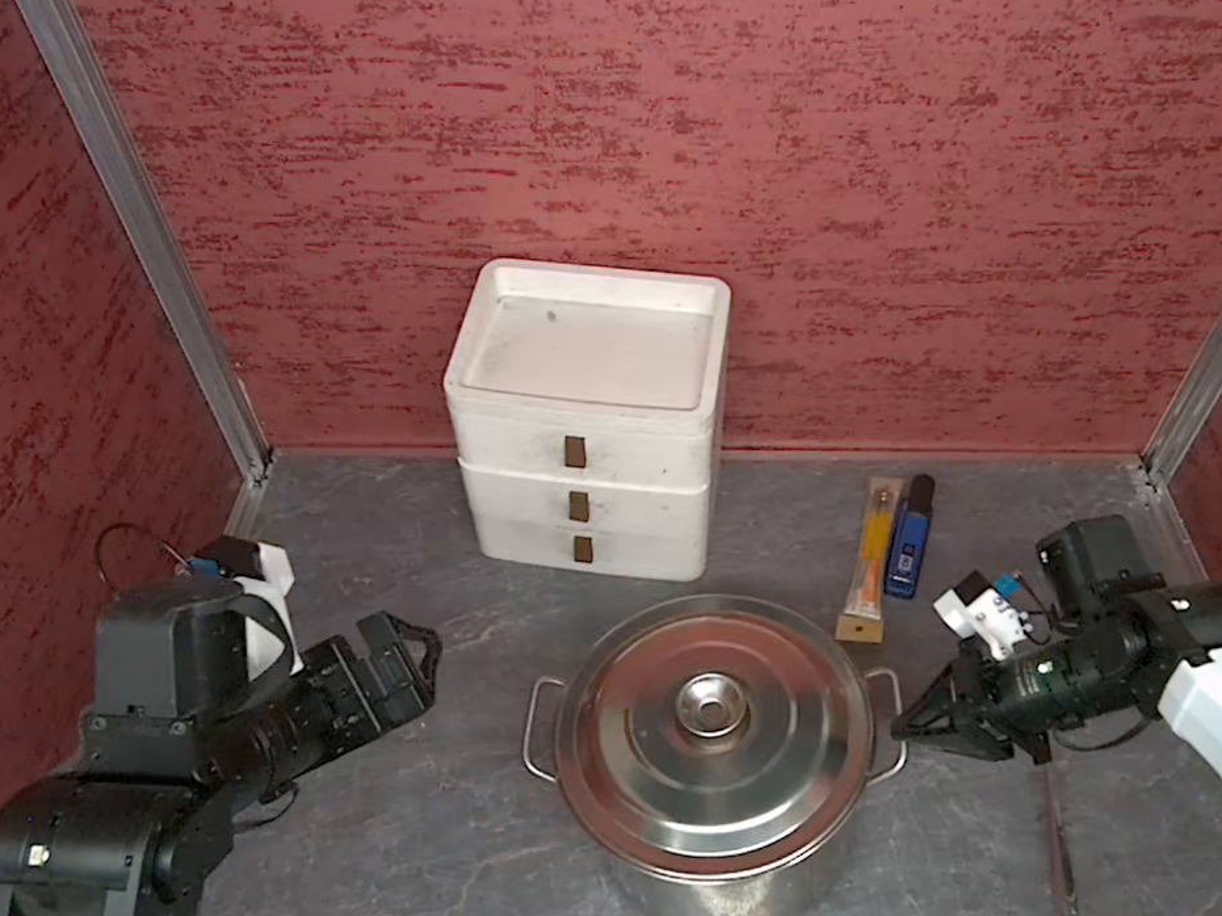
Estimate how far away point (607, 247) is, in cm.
102.7
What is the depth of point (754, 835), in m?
0.72
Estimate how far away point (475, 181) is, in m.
0.98
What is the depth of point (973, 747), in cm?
69.6
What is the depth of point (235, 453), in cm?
123.2
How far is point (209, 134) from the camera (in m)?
0.94
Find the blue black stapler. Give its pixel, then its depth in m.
(911, 542), 1.086 m
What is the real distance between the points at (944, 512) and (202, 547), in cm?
88.4
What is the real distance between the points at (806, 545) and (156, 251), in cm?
78.8
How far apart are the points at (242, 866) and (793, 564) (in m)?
0.66
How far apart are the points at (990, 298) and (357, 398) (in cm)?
77.9
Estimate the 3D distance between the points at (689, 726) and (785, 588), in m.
0.38
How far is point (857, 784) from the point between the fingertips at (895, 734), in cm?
5.3
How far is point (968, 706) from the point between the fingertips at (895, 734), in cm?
10.3
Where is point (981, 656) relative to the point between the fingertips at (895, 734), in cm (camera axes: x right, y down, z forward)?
4.6, -7.0, -6.7
